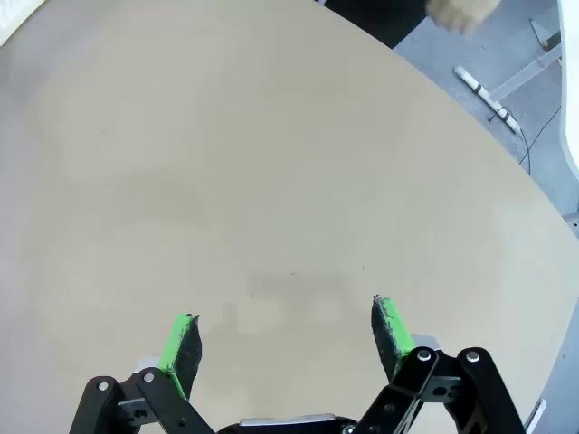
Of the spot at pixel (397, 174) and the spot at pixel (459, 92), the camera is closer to the spot at pixel (397, 174).
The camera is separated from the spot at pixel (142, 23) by 268 mm.
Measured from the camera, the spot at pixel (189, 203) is 256 mm away.
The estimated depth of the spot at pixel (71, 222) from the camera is 236 mm.
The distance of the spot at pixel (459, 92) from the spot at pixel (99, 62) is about 1489 mm.
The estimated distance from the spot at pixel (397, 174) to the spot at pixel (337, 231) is 81 mm.
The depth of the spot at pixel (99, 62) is 256 mm.
